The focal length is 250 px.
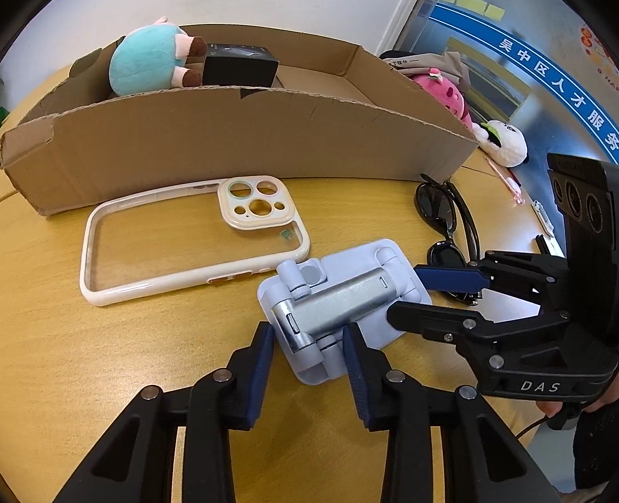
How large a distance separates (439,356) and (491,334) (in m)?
0.073

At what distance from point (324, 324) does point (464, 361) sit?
12.8 centimetres

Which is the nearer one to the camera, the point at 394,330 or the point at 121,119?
the point at 121,119

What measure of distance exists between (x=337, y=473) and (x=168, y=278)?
0.460 ft

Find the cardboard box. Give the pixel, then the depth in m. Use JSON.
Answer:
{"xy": [231, 137], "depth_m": 0.131}

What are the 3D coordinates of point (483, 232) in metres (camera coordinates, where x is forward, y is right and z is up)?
(0.257, 0.222, 0.027)

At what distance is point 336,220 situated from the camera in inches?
7.27

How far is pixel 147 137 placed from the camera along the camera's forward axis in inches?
4.10

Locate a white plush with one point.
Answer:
(505, 145)

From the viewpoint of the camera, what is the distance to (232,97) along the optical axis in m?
0.105

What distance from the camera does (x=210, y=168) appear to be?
149 mm

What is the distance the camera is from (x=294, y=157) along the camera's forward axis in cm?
16.8

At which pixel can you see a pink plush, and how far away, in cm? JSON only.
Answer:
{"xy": [443, 97], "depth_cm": 41.3}

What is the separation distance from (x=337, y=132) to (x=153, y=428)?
18.3 cm

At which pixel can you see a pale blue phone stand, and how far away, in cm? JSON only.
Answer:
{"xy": [343, 301], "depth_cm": 12.4}

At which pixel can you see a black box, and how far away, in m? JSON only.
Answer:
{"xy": [239, 71], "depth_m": 0.250}

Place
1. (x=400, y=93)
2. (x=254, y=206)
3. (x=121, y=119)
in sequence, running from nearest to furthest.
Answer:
(x=121, y=119) → (x=254, y=206) → (x=400, y=93)

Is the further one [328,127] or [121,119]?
[328,127]

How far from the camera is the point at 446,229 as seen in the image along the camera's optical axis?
0.710 ft

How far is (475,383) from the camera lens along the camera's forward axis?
14.1cm

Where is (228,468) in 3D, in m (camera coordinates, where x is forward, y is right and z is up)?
(0.040, -0.020, -0.053)

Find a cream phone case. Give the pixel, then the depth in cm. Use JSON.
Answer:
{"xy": [255, 207], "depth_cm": 15.8}

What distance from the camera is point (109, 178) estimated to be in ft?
0.374
